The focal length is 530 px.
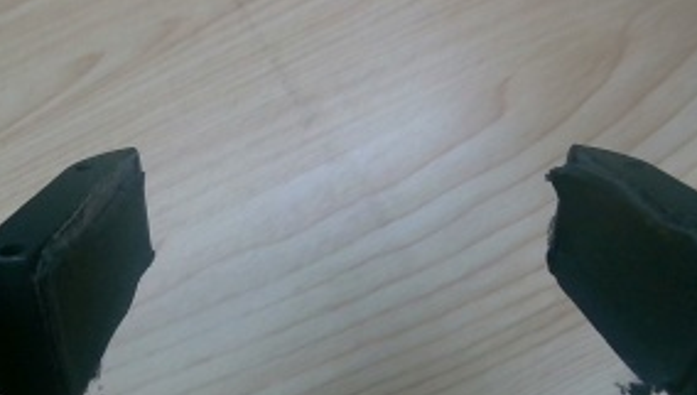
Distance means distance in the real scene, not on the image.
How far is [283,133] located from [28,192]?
9.8 cm

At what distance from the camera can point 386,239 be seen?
17.2 cm

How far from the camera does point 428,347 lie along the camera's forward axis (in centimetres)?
15.8

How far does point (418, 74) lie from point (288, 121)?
5.2cm

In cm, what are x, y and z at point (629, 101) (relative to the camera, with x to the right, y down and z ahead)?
(9.7, -3.3, 18.9)

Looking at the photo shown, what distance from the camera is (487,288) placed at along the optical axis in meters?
0.16

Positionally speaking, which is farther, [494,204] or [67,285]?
[494,204]

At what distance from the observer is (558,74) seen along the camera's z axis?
19.5cm

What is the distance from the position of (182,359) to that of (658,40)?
199 mm

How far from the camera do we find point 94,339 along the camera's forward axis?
7.8 centimetres

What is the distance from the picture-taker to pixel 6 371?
0.07 meters

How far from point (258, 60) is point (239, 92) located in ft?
0.05

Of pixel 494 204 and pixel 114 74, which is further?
pixel 114 74

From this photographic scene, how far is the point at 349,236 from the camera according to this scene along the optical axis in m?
0.17

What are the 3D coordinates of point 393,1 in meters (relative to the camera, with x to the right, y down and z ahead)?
(0.018, -0.080, 0.217)

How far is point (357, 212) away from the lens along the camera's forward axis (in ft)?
0.58

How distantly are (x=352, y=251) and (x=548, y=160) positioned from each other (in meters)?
0.07

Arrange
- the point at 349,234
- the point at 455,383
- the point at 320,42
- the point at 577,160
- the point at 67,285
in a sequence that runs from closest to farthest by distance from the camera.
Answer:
the point at 67,285, the point at 577,160, the point at 455,383, the point at 349,234, the point at 320,42

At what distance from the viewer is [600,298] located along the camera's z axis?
94 millimetres

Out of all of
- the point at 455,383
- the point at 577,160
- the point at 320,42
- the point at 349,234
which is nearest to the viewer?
the point at 577,160

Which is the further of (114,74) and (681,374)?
(114,74)

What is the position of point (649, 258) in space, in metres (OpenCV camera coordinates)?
(0.044, 0.009, 0.081)

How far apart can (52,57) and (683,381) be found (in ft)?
0.78
